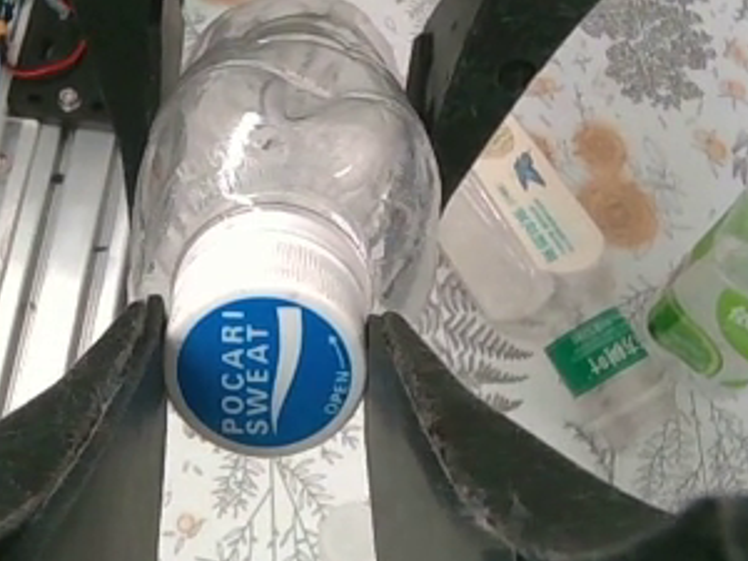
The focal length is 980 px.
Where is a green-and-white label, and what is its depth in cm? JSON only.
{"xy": [602, 347], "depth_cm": 44.9}
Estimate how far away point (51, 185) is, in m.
0.525
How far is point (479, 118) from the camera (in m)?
0.212
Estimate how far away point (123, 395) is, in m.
0.106
